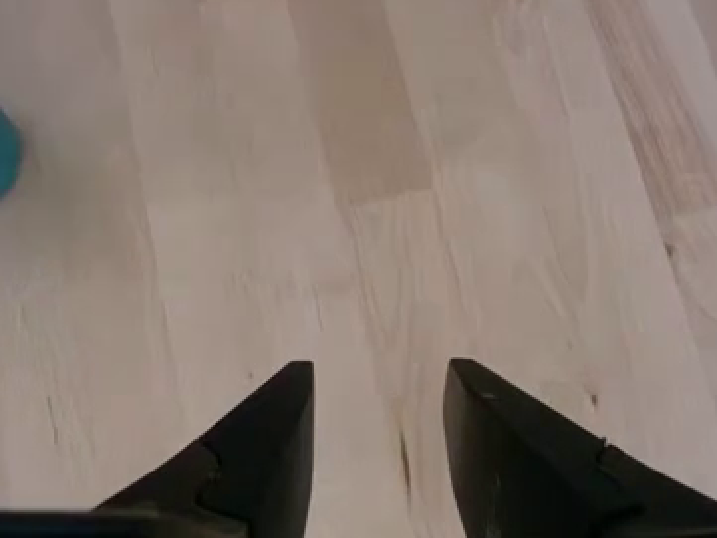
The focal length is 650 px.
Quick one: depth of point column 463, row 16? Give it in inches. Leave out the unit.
12.8
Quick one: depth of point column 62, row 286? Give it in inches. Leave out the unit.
12.4
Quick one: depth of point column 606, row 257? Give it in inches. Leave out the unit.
11.7
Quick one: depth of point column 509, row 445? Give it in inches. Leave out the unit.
3.0
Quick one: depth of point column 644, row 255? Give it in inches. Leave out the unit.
11.7
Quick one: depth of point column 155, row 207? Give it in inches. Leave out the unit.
12.6
